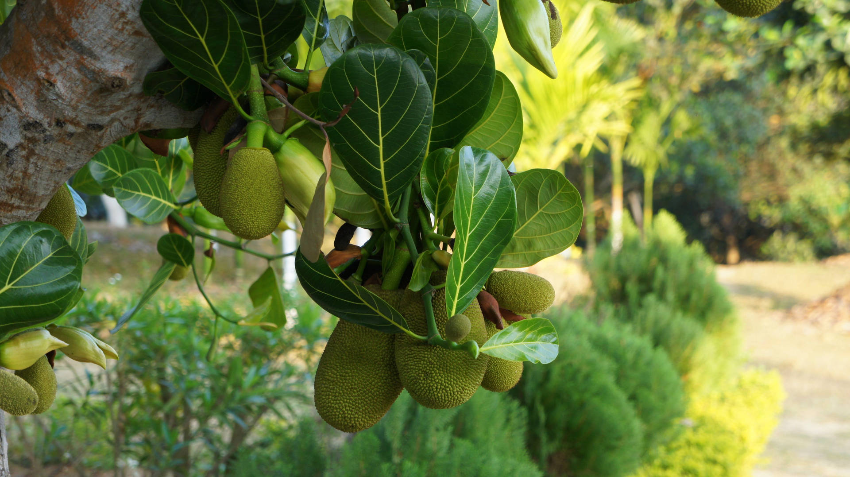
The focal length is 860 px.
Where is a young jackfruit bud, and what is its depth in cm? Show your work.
Position in the image: (303, 179)
Edges: (286, 141), (325, 222)
Span in the image = √((325 - 286)² + (222 - 141)²) = 90 px
Physical span ≈ 7.9 cm
Depth = focal length · physical span / span in the image = 860 · 7.9 / 90 = 75.5 cm
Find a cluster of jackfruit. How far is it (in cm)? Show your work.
Position in the image: (415, 360)
Edges: (314, 400), (552, 297)
Span in the image = √((552 - 314)² + (400 - 297)²) = 259 px
Physical span ≈ 24.8 cm
Depth = focal length · physical span / span in the image = 860 · 24.8 / 259 = 82.3 cm
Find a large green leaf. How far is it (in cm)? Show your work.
Position in the image: (478, 224)
Edges: (462, 309), (491, 153)
Span in the image = √((491 - 462)² + (309 - 153)²) = 159 px
Physical span ≈ 14.5 cm
Depth = focal length · physical span / span in the image = 860 · 14.5 / 159 = 78.4 cm
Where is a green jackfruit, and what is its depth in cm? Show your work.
Position in the image: (358, 374)
Edges: (342, 430), (378, 287)
Span in the image = √((378 - 342)² + (430 - 287)²) = 147 px
Physical span ≈ 14.2 cm
Depth = focal length · physical span / span in the image = 860 · 14.2 / 147 = 83.1 cm
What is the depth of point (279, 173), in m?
0.749
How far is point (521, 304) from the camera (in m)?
0.865
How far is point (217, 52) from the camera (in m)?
0.737
